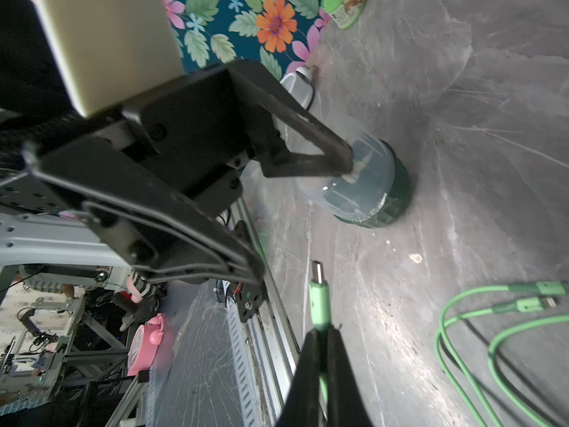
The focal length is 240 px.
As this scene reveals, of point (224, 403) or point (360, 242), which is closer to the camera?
point (360, 242)

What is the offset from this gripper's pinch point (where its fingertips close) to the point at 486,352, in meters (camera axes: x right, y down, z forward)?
(0.143, 0.053, 0.073)

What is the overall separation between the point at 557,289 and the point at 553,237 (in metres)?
0.035

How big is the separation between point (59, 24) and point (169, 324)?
77.6 centimetres

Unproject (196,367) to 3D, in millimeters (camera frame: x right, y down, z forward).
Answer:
(-176, 296, 533)

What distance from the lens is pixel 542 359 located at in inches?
5.65

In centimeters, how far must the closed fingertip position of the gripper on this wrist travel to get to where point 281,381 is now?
29.2

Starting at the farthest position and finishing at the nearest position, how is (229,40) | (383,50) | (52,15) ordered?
(229,40)
(383,50)
(52,15)

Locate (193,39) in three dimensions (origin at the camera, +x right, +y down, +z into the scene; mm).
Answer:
(-191, -351, 540)

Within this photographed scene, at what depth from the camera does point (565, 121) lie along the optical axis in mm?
161

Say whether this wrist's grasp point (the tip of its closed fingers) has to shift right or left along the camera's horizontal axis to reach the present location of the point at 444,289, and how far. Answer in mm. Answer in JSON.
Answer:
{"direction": "right", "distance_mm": 133}

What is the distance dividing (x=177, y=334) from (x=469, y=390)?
0.671 m

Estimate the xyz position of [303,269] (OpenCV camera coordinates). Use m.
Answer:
(0.033, 0.077, 0.362)

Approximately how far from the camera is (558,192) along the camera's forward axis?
0.509 feet

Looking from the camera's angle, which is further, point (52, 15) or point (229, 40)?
point (229, 40)

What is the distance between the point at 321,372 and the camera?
84 mm

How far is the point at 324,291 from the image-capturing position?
86 mm

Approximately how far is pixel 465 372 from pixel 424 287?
6.7 cm

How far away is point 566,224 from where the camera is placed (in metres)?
0.148

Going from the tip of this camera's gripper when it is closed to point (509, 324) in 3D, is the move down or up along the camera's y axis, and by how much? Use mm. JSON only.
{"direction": "down", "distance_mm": 31}

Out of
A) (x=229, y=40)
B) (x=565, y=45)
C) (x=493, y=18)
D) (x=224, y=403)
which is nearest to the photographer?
(x=565, y=45)

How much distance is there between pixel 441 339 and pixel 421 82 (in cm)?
27.4

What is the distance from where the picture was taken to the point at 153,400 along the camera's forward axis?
0.669 m

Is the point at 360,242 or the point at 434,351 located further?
the point at 360,242

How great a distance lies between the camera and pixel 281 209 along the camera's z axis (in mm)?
453

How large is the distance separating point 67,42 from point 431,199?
274mm

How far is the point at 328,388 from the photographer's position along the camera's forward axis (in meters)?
0.067
